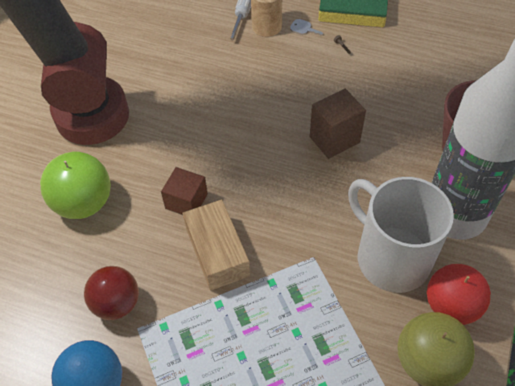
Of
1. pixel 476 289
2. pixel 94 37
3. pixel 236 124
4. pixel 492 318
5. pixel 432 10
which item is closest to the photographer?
pixel 476 289

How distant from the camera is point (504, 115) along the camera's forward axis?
1.865 ft

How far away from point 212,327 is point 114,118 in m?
0.298

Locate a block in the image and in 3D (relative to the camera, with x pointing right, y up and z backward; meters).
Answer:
(216,244), at (-0.044, -0.056, -0.693)

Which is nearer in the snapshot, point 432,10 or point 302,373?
point 302,373

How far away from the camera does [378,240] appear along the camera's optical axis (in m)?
0.635

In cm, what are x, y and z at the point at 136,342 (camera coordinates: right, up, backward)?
(-12.8, -15.7, -67.3)

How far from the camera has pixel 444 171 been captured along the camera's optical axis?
670 millimetres

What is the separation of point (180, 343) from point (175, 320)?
0.027 meters

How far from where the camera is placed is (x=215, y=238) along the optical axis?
69.8 centimetres

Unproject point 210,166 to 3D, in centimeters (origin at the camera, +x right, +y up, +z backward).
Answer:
(-5.9, 3.4, -79.8)

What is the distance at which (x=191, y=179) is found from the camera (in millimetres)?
740

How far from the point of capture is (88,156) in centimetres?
73.1

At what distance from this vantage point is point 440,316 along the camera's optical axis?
0.619 m

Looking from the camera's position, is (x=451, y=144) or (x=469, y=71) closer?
(x=451, y=144)

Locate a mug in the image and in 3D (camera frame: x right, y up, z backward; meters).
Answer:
(405,222), at (0.168, -0.033, -0.724)

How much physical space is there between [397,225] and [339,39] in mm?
313

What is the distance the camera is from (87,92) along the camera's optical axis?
74.9cm

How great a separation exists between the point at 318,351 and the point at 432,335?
0.123m
